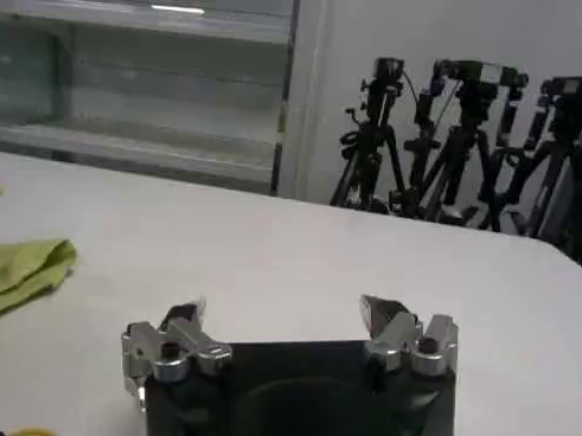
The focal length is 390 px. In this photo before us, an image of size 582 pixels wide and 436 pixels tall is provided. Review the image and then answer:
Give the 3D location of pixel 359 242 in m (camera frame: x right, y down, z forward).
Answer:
(0.110, 0.039, 0.635)

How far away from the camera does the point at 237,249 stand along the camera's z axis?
0.530 metres

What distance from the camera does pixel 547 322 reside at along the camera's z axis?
458 millimetres

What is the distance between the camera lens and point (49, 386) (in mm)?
254

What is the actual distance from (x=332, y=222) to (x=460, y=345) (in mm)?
355

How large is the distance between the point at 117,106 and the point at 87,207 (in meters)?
0.954

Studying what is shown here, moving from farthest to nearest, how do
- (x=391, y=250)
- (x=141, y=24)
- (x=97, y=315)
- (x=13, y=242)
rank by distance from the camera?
(x=141, y=24)
(x=391, y=250)
(x=13, y=242)
(x=97, y=315)

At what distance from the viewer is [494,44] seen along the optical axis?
1.486m

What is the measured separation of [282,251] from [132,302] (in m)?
0.231

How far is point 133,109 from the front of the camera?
1.404m

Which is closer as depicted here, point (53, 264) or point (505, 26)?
point (53, 264)

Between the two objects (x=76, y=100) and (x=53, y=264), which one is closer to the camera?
(x=53, y=264)

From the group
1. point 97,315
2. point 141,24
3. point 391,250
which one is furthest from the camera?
point 141,24

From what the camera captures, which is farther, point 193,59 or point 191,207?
point 193,59

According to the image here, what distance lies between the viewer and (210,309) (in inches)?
14.87

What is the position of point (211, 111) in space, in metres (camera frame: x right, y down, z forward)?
(-0.283, -0.375, 1.390)

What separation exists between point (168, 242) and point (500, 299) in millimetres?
435

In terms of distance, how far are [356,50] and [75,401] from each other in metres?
1.502

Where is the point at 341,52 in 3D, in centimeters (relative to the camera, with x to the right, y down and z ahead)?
(19.0, -62.0, 149.1)

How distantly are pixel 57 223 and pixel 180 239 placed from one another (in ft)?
0.553

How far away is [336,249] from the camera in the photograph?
0.585m

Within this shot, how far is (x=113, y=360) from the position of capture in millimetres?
288

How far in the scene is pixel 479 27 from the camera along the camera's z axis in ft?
4.824
